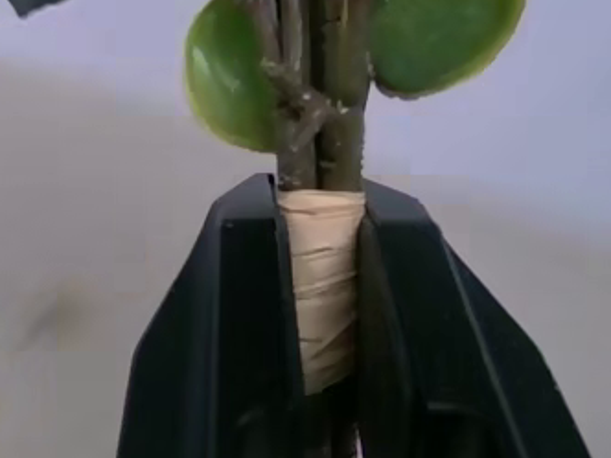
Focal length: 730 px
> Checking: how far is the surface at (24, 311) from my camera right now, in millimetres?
381 mm
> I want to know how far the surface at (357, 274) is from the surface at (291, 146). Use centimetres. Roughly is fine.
2 cm
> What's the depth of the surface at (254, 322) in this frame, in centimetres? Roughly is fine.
7 cm
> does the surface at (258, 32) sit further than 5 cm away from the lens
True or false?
true
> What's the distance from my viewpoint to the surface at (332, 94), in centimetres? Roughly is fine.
9 cm
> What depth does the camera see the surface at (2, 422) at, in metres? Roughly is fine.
0.32 m
